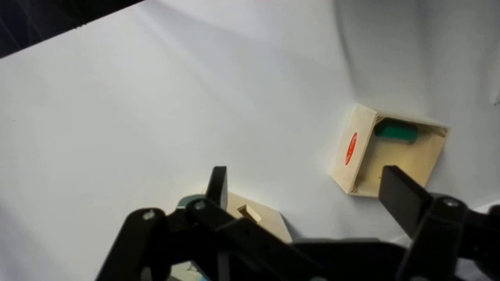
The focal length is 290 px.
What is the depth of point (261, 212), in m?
0.44
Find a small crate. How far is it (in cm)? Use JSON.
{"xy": [358, 155], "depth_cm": 42.1}
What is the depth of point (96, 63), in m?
0.36
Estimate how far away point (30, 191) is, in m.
0.41
